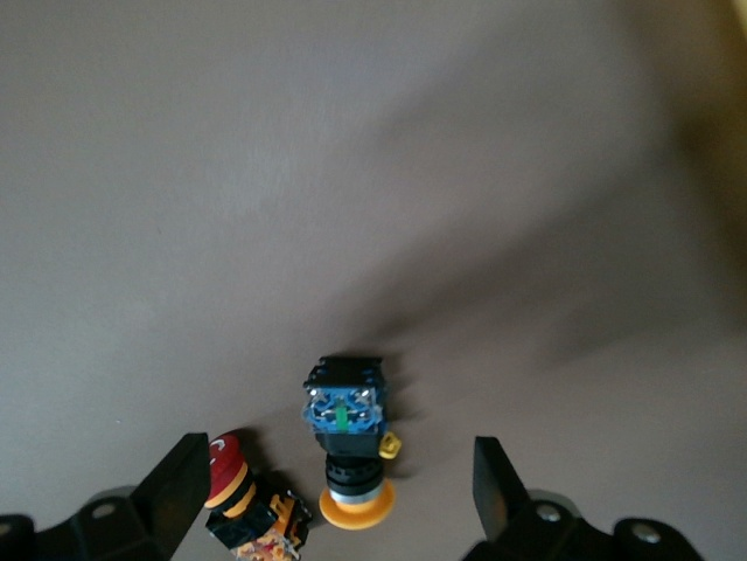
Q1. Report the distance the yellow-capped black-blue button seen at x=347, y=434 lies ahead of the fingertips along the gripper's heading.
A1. ~0.04 meters

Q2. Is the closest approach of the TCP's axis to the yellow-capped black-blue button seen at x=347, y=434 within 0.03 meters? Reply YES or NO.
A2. YES

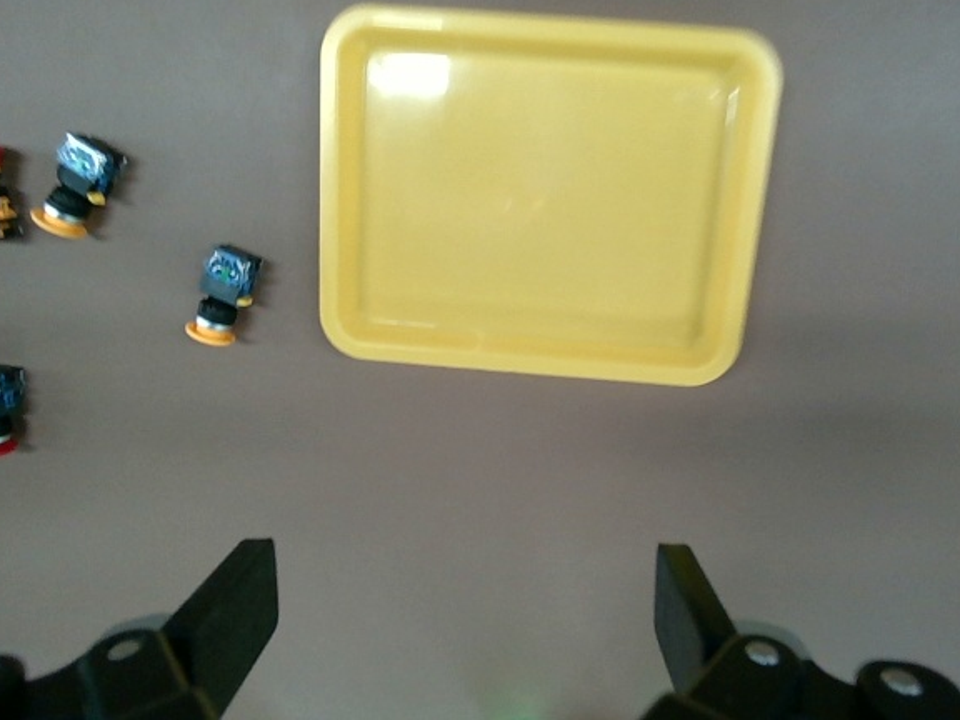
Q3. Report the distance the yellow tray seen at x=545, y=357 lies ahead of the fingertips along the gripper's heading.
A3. ~0.35 meters

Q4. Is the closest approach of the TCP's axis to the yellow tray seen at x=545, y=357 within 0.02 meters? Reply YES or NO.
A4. NO

